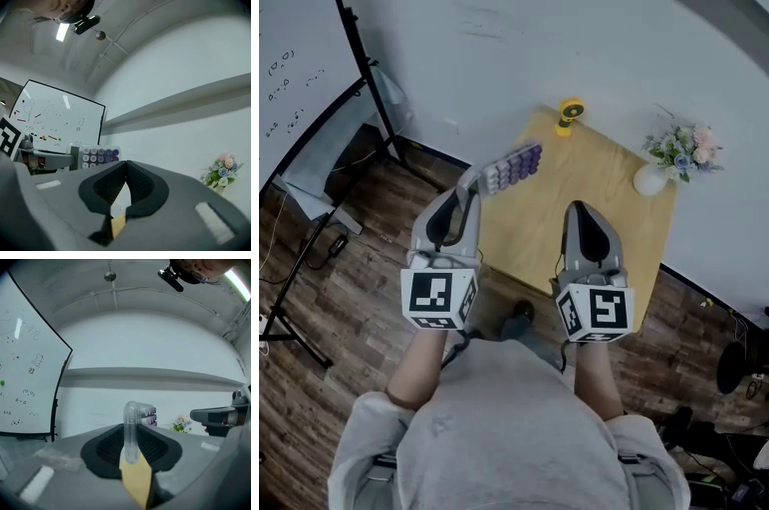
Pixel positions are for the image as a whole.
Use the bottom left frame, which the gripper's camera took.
Relative to the camera, the spot at pixel (132,368) sits at a depth of 0.624 m.
The range from the camera to the spot at pixel (138,360) is 0.628 m.
Of the spot at pixel (140,374) and the spot at pixel (89,335), the more distant from the viewpoint is the spot at pixel (89,335).
The spot at pixel (146,357) appears at a camera distance of 0.636 m.
